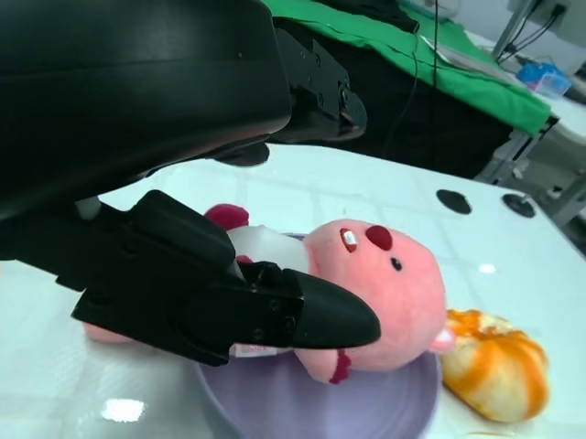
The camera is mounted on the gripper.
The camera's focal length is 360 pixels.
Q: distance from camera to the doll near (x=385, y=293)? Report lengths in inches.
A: 8.8
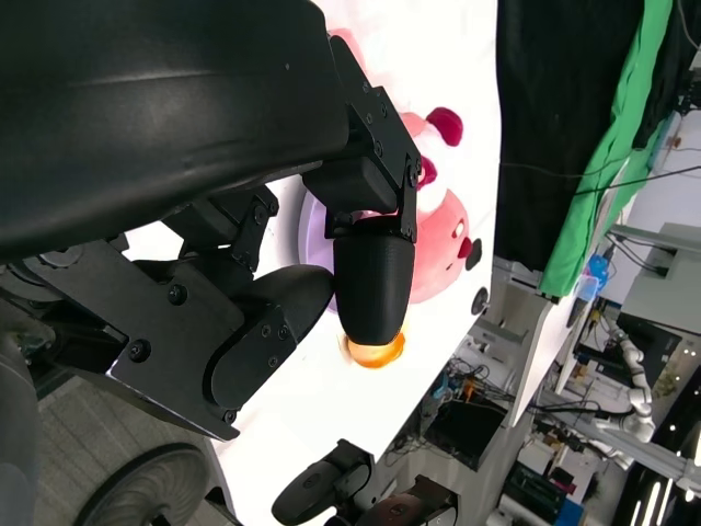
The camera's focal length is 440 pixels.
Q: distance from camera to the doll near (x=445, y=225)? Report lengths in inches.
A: 14.4
